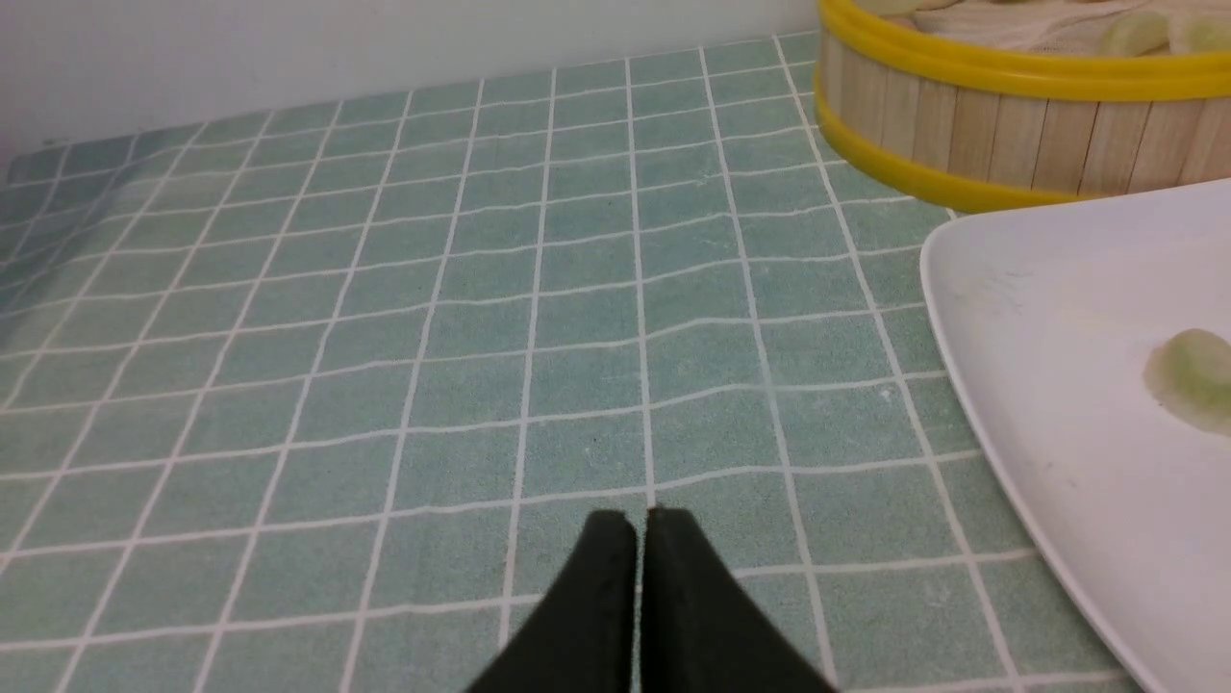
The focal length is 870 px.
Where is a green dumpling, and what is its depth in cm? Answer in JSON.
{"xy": [1190, 362], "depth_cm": 28.2}
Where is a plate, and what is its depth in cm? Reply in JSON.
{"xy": [1066, 285], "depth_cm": 33.1}
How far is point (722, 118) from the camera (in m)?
0.479
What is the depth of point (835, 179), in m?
0.418
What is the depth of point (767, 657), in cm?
8.0
